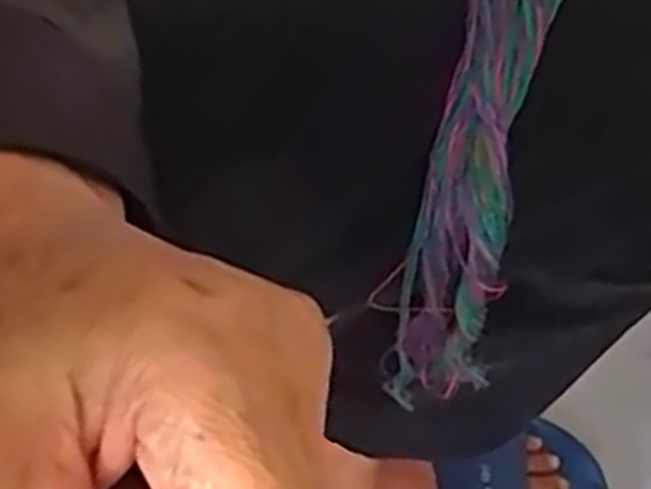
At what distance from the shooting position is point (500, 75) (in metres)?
0.309

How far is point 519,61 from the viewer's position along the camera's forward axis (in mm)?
310

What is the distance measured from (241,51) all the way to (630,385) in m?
0.499

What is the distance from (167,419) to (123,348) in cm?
1.5

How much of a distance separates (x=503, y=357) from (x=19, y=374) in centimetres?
29.9

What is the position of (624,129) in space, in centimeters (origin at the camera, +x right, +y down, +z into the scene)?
(11.5, -4.4, 35.4)

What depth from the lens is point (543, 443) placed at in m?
0.733

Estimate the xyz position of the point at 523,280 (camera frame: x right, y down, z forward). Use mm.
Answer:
(78, 14, 374)

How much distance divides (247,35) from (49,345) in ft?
0.761

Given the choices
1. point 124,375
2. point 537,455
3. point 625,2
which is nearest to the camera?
point 124,375

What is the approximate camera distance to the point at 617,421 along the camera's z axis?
742 millimetres

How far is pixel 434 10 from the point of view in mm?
367

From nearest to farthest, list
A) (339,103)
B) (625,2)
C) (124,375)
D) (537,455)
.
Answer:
(124,375), (625,2), (339,103), (537,455)

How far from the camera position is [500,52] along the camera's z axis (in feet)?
1.016

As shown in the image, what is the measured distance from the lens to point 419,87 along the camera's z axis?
0.382 meters

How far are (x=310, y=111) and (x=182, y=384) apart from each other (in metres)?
0.240

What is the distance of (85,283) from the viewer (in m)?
0.189

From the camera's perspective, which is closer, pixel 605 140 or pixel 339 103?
pixel 605 140

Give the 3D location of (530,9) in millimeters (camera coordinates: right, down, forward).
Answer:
(68, -78, 308)

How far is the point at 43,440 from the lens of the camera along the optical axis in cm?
18.7

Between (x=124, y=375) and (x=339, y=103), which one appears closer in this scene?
(x=124, y=375)

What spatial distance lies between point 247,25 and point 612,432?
0.492 meters
